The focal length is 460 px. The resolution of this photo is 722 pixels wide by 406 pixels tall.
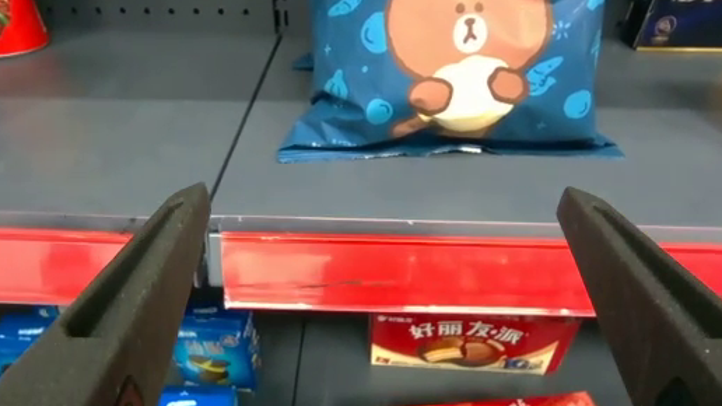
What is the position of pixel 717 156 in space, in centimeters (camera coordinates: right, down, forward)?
(23.4, -3.1, 30.5)

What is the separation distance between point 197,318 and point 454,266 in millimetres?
387

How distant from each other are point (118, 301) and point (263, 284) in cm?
16.8

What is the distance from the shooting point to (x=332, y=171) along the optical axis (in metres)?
0.28

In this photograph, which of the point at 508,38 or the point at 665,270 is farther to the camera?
the point at 508,38

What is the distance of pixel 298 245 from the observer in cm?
24.1

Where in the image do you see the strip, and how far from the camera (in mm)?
[399, 272], 246 mm

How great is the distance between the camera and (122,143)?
297mm

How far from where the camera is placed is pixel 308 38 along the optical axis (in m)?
0.46

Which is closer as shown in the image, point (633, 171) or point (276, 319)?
point (633, 171)

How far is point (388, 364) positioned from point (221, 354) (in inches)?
8.73

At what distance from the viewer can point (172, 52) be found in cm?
42.2

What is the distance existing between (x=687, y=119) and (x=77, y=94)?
1.512ft

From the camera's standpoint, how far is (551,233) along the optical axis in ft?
0.80

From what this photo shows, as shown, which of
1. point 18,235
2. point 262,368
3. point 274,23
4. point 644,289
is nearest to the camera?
point 644,289

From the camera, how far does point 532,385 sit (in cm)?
60.7

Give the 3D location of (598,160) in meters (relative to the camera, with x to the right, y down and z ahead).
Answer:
(0.152, -0.027, 0.297)

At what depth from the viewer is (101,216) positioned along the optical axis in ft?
0.79
